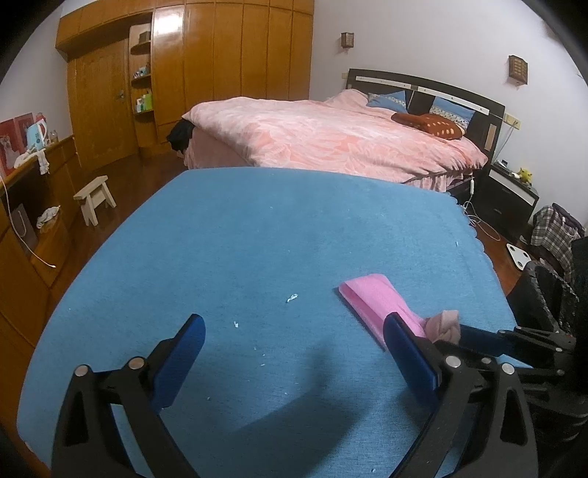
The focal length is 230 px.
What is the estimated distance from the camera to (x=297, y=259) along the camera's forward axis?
239 millimetres

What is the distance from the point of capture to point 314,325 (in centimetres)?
17.9

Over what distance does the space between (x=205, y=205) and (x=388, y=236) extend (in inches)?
10.44

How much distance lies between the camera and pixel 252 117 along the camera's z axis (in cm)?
63.1

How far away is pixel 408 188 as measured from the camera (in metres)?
0.410

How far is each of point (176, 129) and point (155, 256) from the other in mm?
1563

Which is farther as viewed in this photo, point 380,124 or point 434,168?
point 380,124

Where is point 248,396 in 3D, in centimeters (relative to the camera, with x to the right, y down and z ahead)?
(-3.1, 10.1, 13.2)

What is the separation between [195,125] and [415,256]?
57.89 inches

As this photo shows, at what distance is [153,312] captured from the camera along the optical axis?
17.6cm

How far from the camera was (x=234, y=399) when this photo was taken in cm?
12.9

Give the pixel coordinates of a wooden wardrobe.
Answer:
(228,55)

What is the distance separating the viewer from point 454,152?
3.050 ft

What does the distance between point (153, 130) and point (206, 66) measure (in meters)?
1.067

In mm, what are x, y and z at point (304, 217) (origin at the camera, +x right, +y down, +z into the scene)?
(13, -44, 299)

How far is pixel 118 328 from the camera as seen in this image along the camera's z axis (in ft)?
0.509

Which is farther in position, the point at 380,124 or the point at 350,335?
the point at 380,124

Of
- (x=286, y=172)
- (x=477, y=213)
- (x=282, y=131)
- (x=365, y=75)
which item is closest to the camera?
(x=286, y=172)
